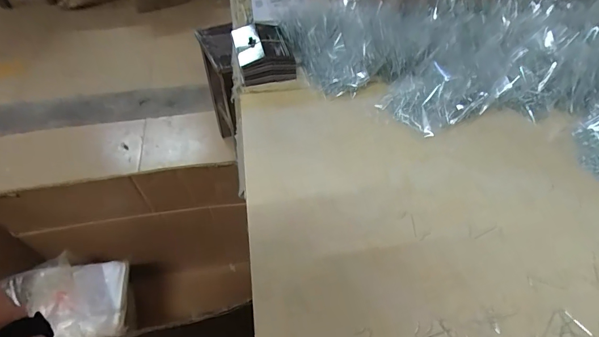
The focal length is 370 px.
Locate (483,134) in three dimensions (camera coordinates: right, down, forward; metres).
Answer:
(0.234, -0.043, 0.471)

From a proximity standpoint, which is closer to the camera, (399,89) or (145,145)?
(399,89)

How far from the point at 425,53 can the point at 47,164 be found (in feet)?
4.921

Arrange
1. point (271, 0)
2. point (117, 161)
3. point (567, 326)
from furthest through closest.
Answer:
point (117, 161) → point (271, 0) → point (567, 326)

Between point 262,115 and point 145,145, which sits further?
point 145,145

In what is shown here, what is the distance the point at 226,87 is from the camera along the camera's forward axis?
113.3 centimetres

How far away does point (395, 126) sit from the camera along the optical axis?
479 millimetres

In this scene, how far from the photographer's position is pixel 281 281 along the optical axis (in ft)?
1.136

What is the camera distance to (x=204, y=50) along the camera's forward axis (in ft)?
3.567

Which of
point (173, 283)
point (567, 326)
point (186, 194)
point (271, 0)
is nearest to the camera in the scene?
point (567, 326)

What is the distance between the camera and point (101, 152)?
4.893 ft

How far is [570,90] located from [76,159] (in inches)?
62.93

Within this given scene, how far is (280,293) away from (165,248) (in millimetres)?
720

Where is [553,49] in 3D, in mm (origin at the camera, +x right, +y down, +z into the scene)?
(355, -167, 517)

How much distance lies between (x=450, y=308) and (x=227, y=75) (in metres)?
0.915

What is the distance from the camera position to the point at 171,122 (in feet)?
5.284

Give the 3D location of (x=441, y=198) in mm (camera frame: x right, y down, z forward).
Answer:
(154, 33, 403)

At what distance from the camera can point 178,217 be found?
2.971 ft

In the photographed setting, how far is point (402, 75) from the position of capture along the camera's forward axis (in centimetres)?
52.0

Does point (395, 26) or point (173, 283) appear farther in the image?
point (173, 283)

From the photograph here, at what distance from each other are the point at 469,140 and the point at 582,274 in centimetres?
18.4

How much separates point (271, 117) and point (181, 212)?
19.60 inches

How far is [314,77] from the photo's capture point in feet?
1.793
